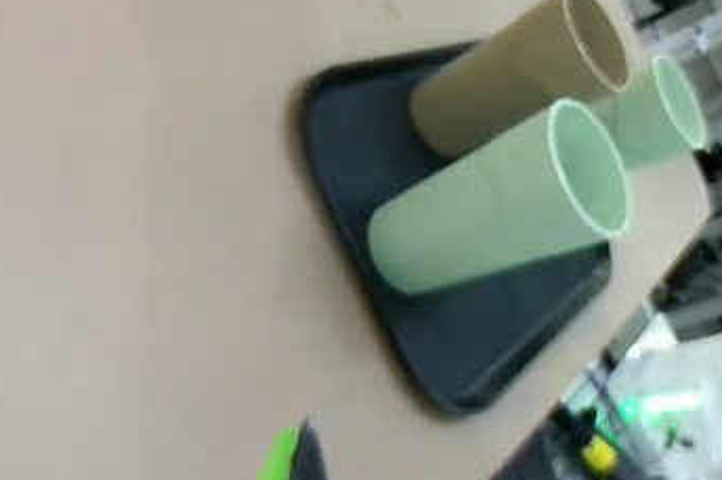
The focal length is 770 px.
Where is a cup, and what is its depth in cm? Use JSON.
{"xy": [542, 193], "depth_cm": 41.4}
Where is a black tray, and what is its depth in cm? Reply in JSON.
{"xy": [462, 340], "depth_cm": 54.5}
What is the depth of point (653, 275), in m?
0.84
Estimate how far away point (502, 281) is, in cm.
61.0
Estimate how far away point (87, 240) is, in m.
0.35
